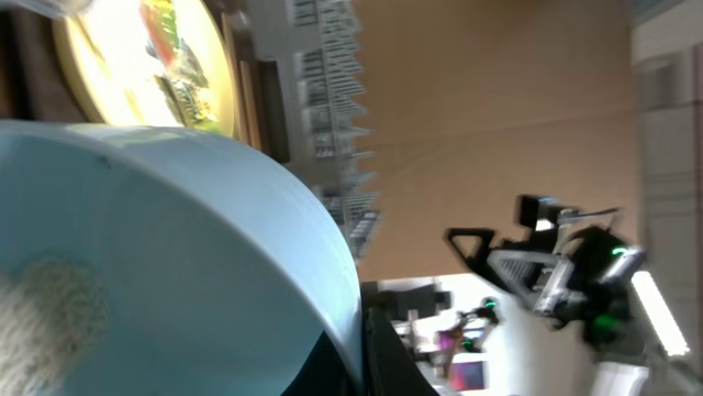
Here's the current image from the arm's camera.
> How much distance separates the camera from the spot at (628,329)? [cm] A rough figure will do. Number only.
43
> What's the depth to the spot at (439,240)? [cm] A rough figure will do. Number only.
104
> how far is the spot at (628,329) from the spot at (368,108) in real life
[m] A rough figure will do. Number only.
0.77
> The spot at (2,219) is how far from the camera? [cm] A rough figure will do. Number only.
10
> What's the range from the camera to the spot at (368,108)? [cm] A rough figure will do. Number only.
102
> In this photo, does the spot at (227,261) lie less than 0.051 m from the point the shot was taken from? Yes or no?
No.
